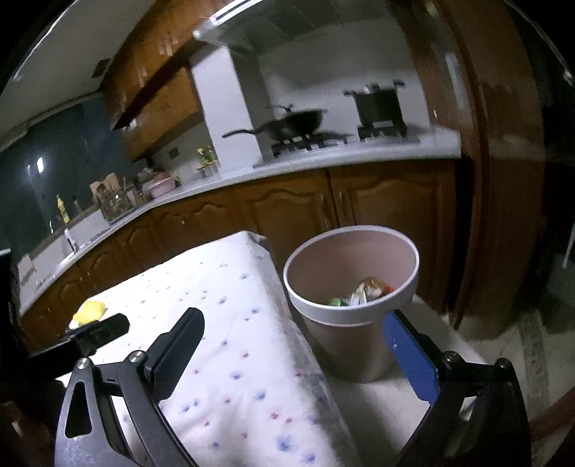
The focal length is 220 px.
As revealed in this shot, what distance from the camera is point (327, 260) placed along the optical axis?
1.346 feet

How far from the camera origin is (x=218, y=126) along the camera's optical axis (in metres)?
1.150

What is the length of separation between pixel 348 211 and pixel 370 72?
827 millimetres

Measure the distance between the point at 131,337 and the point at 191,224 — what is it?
1.026m

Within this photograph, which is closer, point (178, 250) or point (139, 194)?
point (178, 250)

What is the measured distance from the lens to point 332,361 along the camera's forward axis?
323 millimetres

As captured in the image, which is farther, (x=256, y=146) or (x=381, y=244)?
(x=256, y=146)

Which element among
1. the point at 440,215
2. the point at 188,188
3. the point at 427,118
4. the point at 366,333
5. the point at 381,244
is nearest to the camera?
the point at 366,333

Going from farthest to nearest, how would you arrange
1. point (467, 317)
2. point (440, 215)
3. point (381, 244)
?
point (467, 317)
point (440, 215)
point (381, 244)

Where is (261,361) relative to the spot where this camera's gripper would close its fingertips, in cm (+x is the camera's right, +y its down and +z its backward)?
(-3.5, 9.4, -9.5)

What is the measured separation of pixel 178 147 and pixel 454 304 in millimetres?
2328

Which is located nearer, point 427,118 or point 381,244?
point 381,244

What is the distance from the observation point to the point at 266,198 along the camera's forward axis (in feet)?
2.993

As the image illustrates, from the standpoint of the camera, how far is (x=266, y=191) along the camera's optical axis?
89.6 cm

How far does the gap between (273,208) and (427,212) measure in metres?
0.609

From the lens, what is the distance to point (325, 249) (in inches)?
15.88

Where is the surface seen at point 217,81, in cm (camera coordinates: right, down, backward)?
(-43.4, -96.2, -97.3)

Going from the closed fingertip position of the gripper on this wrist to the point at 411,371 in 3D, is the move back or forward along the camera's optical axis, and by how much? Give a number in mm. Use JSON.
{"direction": "back", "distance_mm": 55}

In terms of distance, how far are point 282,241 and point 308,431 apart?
2.902ft

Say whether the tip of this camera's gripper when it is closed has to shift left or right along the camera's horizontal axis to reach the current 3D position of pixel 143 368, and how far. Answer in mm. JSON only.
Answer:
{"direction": "left", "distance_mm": 56}

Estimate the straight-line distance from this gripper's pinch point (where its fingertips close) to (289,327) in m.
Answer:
0.166

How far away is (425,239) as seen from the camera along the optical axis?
701mm

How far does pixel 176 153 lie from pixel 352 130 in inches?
62.46

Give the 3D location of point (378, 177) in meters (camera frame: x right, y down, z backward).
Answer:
(0.288, -0.228, -0.669)

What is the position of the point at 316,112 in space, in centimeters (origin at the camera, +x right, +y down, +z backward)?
(11.4, -61.3, -87.9)

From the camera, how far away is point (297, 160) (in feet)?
2.533

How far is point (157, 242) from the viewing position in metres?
1.445
